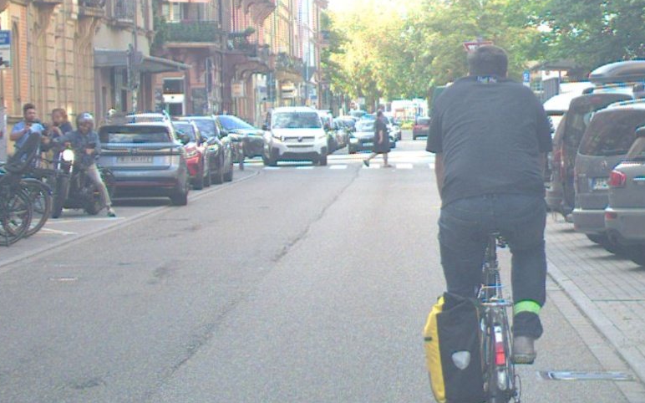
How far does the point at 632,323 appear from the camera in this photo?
20742mm

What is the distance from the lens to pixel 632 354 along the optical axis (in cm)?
1855

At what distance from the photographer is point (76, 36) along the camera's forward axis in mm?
66800

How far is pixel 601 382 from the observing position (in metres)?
16.8

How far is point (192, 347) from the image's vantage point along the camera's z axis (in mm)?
19203

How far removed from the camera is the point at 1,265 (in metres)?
28.9

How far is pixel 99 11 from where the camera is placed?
70.8 metres

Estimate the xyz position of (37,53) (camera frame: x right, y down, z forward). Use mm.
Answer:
(-5402, -2797, 54398)

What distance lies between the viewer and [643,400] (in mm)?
15576

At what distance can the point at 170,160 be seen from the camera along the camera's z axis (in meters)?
49.2
